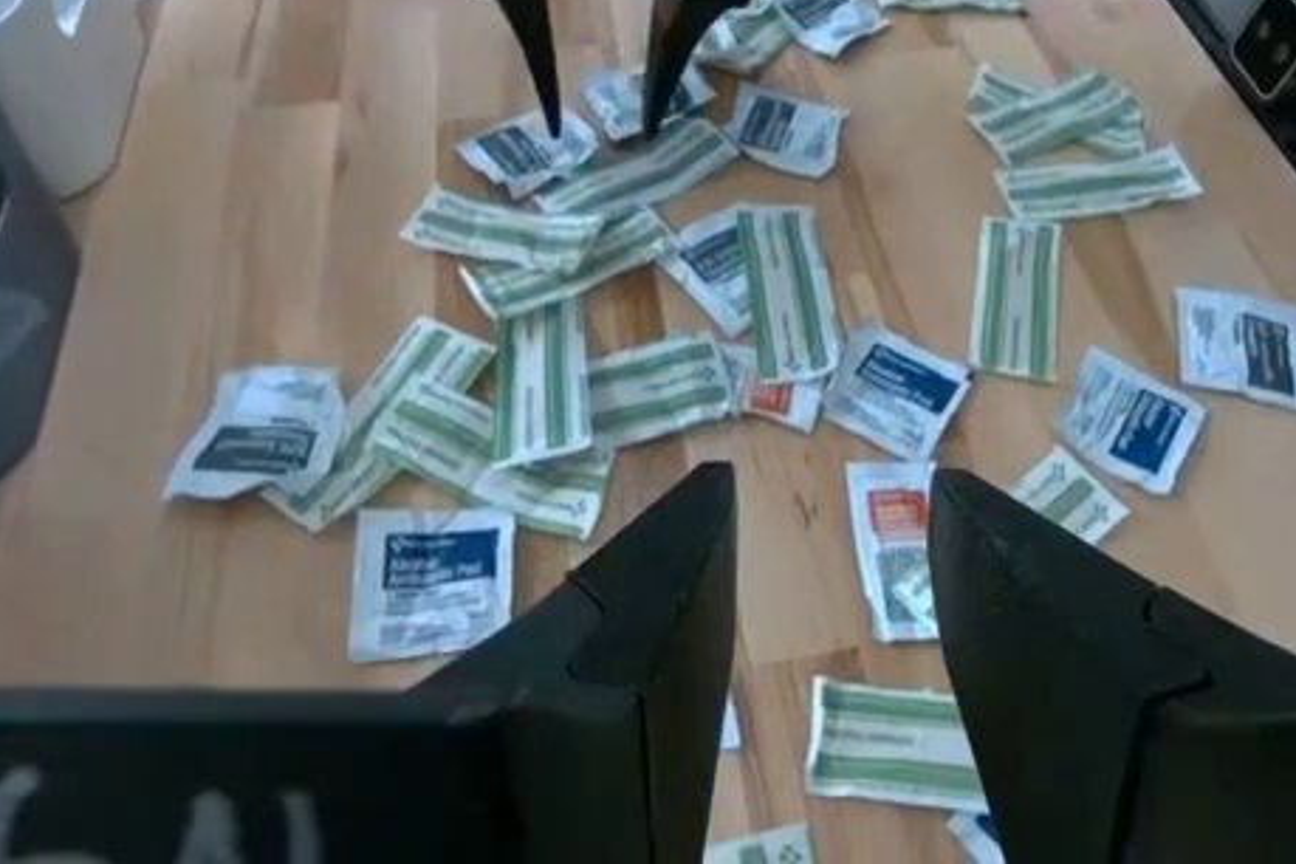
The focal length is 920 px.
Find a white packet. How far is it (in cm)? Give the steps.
Position in the image: (430, 554)
Edges: (354, 585), (512, 585)
Apparent span = 512 - 354 = 158 px
True span ≈ 5.0 cm
Depth = focal length * true span / apparent span = 920 * 5.0 / 158 = 29.1 cm
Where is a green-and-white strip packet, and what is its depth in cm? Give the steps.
Position in the image: (888, 738)
Edges: (894, 801), (907, 691)
Apparent span = sqrt((907 - 894)^2 + (801 - 691)^2) = 111 px
True span ≈ 3.1 cm
Depth = focal length * true span / apparent span = 920 * 3.1 / 111 = 25.7 cm
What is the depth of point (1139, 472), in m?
0.33
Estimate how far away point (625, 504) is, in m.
0.31
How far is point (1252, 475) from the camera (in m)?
0.34
